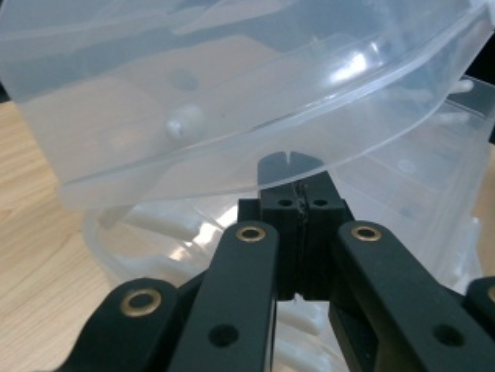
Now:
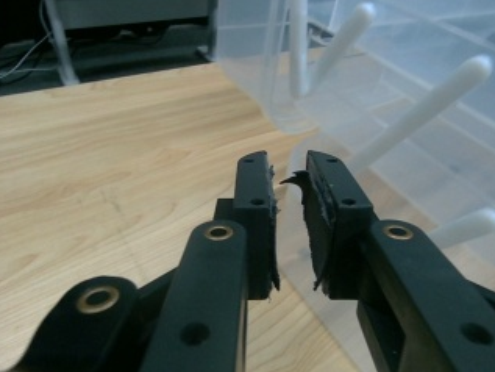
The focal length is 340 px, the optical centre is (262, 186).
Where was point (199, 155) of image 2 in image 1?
[23, 212]
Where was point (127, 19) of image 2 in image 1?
out of view
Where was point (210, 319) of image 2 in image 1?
on the gripper
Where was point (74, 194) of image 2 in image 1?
out of view
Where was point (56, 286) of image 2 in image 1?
out of view
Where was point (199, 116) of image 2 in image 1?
[24, 161]
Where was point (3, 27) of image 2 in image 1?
out of view
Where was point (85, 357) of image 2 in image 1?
on the gripper
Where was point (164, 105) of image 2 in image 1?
out of view
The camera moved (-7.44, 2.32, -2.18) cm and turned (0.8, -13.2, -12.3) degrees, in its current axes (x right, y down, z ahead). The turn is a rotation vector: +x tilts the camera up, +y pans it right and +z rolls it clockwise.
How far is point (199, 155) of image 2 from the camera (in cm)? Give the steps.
Match in image 1: (23, 212)
Lens distortion: small
With the camera's turn undone = (23, 212) rotated by (-0.8, 13.2, 12.3) degrees = (124, 176)
Disparity in x = 124 − 199 = -75 px
Pixels from centre = 124 − 262 = -138 px
Depth = (focal length × move right − pixels from centre × move ahead) / disparity = (340 × (-7.44) − (-138) × (-2.18)) / (-75) = (-2529.6 − 300.84) / (-75) = -2830.44 / (-75) = 37.7 cm
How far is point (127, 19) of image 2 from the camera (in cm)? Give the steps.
Match in image 1: out of view, so can't triangulate
Depth ≈ 158.3 cm
